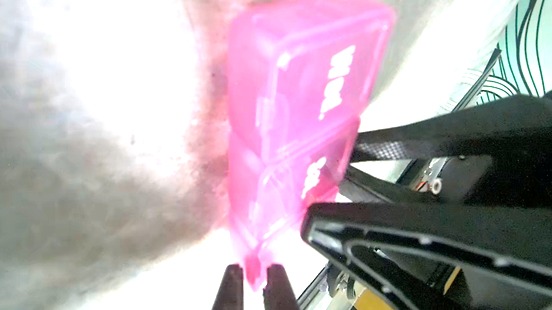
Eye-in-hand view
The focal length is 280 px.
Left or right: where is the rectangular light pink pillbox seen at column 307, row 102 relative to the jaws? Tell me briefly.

From what I can see, right.

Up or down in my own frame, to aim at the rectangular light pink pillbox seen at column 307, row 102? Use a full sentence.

Shift up, then it points at the rectangular light pink pillbox seen at column 307, row 102.

